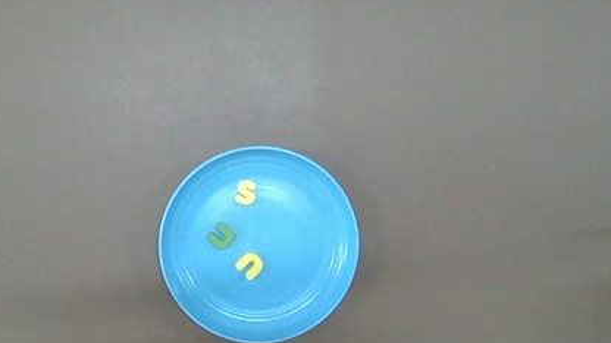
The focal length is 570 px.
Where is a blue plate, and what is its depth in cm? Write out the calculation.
Pixel: (259, 230)
Endpoints: (159, 244), (357, 244)
Apparent size = 357 - 159 = 198 px
Physical size ~ 19.6 cm
Depth = focal length * physical size / apparent size = 570 * 19.6 / 198 = 56.4 cm
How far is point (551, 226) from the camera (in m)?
0.586
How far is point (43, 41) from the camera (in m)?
0.559
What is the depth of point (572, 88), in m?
0.570
